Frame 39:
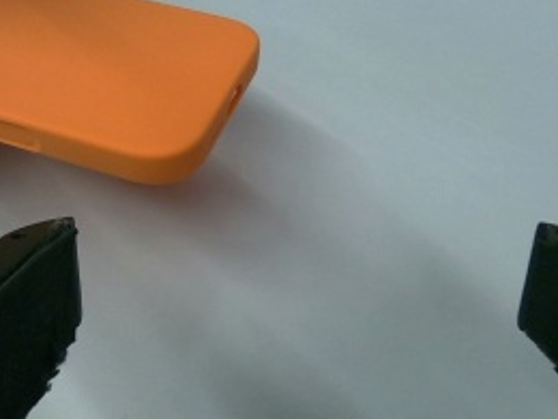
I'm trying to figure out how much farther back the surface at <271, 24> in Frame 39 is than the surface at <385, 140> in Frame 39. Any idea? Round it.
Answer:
Relative to the surface at <385, 140> in Frame 39, the surface at <271, 24> in Frame 39 is further back by 2 in.
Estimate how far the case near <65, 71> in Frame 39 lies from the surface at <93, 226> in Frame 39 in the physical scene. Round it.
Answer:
Taking depth into account, the surface at <93, 226> in Frame 39 and the case near <65, 71> in Frame 39 are 3 in apart.
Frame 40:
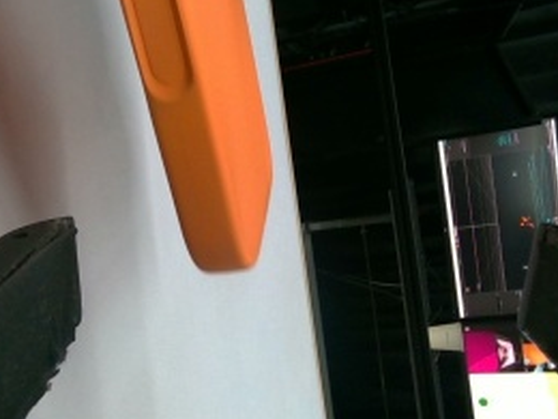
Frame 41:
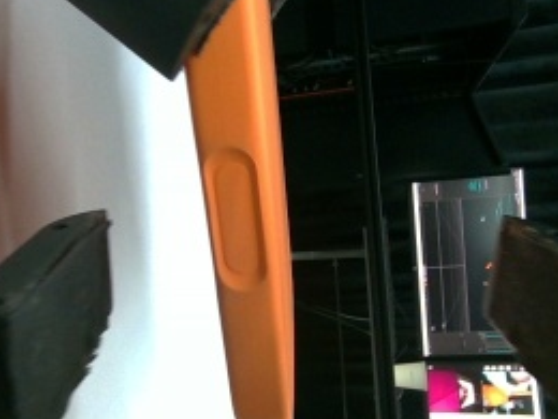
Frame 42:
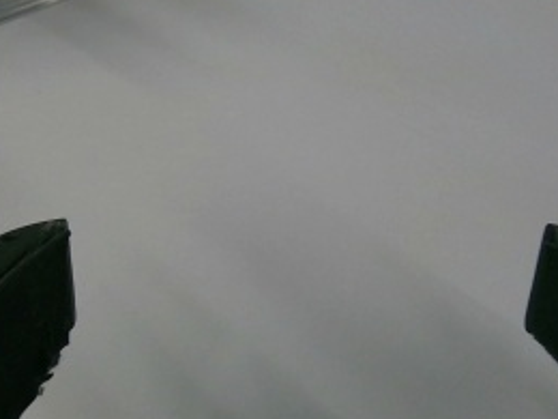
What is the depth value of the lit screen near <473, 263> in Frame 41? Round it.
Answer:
Measured from the camera, the lit screen near <473, 263> in Frame 41 is 54 in away.
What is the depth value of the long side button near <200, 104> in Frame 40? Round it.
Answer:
The scene depth at the long side button near <200, 104> in Frame 40 is 3 in.
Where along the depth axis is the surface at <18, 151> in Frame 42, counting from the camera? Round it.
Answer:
From where the picture was taken, the surface at <18, 151> in Frame 42 is about 9 in away.
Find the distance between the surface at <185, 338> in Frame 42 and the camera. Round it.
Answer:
The picture puts the surface at <185, 338> in Frame 42 at a depth of 6 in.
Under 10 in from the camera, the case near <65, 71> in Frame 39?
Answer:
Yes.
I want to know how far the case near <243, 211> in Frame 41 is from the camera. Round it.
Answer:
The range from the camera to the case near <243, 211> in Frame 41 is 3 in.
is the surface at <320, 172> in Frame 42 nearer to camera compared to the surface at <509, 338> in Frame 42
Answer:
No.
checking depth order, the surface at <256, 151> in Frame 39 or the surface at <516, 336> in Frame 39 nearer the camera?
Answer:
Weighing the surface at <256, 151> in Frame 39 against the surface at <516, 336> in Frame 39 for camera distance, the nearer is the surface at <516, 336> in Frame 39.
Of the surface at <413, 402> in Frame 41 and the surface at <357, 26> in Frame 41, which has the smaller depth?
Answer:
Of the surface at <357, 26> in Frame 41 and the surface at <413, 402> in Frame 41, the one nearer the lens is the surface at <357, 26> in Frame 41.
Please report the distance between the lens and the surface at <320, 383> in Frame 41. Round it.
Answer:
Along the camera's viewing axis, the surface at <320, 383> in Frame 41 is 66 in out.
